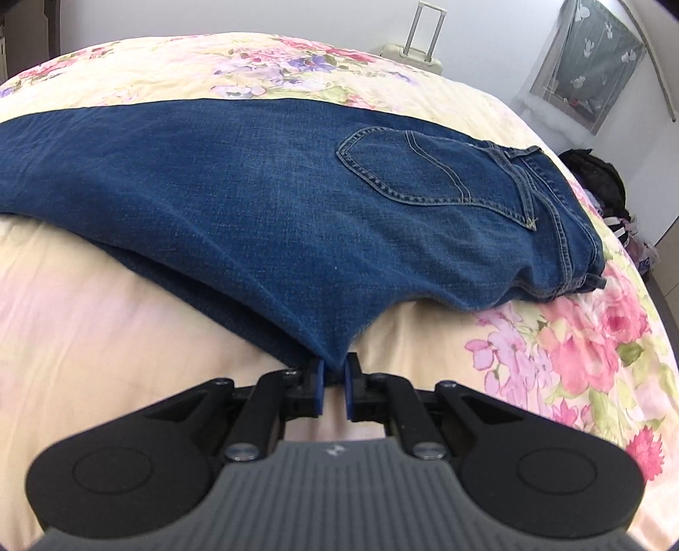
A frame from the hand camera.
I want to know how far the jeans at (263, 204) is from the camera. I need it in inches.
8.2 in

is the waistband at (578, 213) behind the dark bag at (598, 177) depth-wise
no

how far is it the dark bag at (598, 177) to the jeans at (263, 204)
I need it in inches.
98.3 in

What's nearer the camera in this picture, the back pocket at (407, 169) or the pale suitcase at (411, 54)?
the back pocket

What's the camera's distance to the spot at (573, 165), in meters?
1.729 m

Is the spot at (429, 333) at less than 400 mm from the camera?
yes

